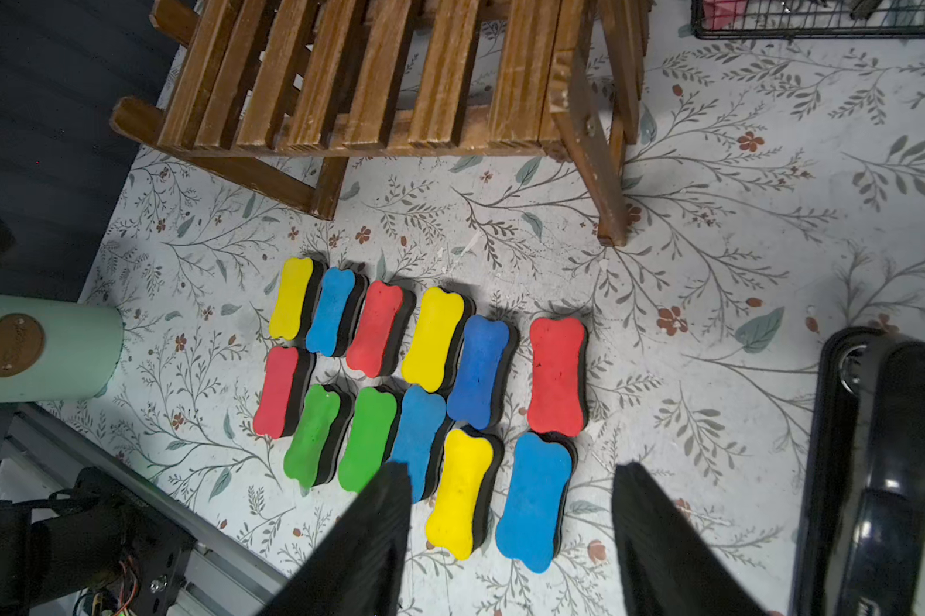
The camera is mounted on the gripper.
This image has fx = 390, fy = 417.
offset from gripper axis to the yellow eraser near <459, 495>:
3.8cm to the left, 16.7cm down.
TCP correction for the blue eraser near <535, 501>:
1.3cm to the right, 15.5cm down.
fingertip-to-black stapler lateral offset:
15.7cm to the right.
end effector advance needed to reach the yellow eraser near <459, 495>:
11.0cm.
